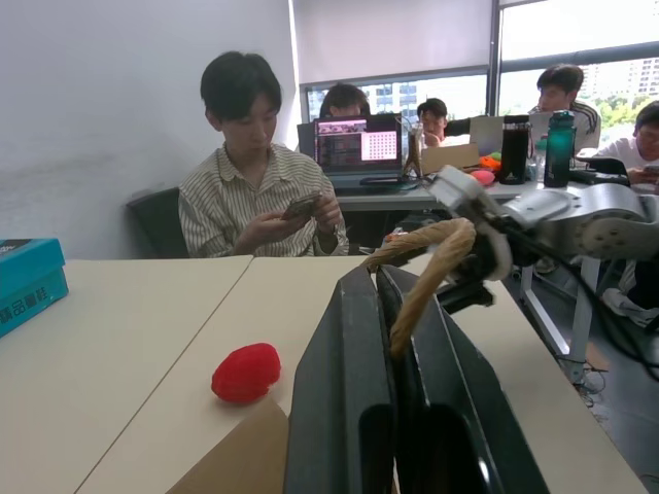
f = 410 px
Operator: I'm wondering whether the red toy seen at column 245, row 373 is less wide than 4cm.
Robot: no
